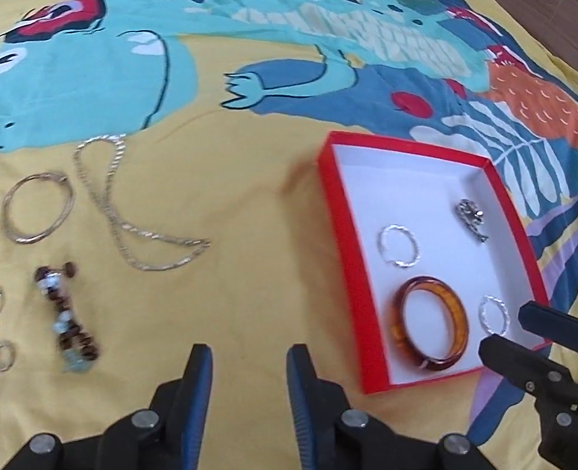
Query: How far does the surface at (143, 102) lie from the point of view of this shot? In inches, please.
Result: Looks like 12.5 inches.
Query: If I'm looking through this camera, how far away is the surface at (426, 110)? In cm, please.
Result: It's 41.9 centimetres away.
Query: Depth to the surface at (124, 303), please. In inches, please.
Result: I'd estimate 8.4 inches.
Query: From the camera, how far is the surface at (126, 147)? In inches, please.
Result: I'd say 11.0 inches.
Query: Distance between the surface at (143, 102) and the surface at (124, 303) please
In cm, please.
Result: 21.8 centimetres or so.
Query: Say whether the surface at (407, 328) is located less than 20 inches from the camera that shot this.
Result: Yes
